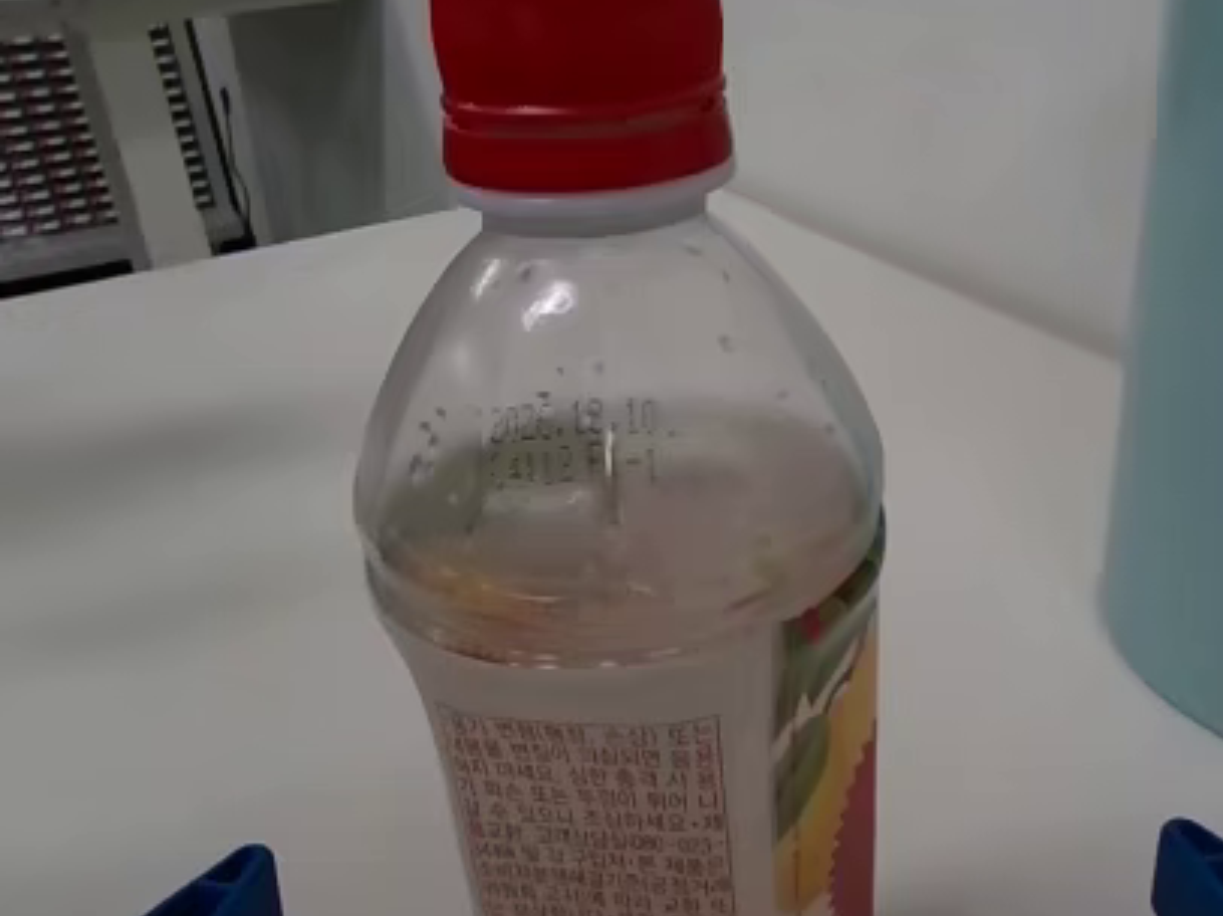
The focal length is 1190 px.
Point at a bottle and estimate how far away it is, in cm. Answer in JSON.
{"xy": [634, 706], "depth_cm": 13.2}
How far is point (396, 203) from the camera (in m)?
1.628
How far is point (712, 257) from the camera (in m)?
0.131
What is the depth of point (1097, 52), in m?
0.509
